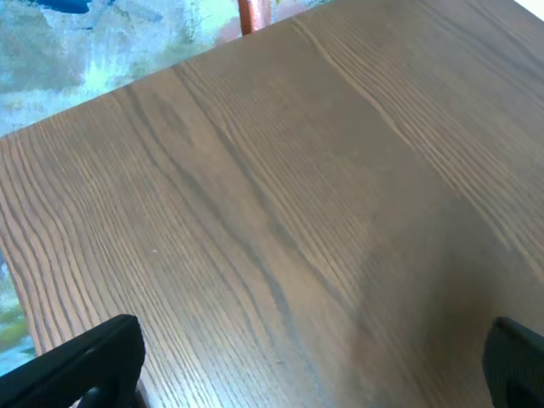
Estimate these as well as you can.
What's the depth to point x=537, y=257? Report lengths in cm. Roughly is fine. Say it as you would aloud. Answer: thirty-seven centimetres
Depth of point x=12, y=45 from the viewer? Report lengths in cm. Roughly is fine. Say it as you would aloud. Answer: forty-six centimetres
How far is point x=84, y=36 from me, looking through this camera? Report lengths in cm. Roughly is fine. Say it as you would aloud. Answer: forty-nine centimetres
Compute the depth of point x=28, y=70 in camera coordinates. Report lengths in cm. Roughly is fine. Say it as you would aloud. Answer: forty-nine centimetres
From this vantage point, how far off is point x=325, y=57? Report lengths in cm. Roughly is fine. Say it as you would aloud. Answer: fifty-three centimetres
